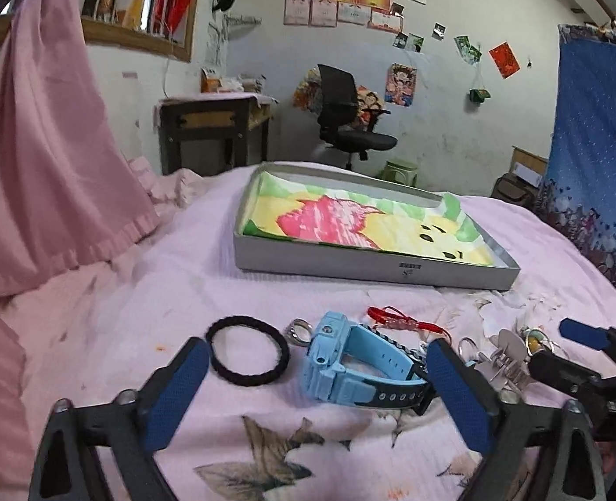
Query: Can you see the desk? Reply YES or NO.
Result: YES.
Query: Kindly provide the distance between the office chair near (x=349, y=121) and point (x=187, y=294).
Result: Around 80.8 inches.
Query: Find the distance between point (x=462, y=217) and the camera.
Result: Around 16.3 inches.
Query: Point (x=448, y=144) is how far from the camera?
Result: Around 82.8 inches.
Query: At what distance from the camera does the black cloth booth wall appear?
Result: I'd need a view that shows the black cloth booth wall, and this one doesn't.
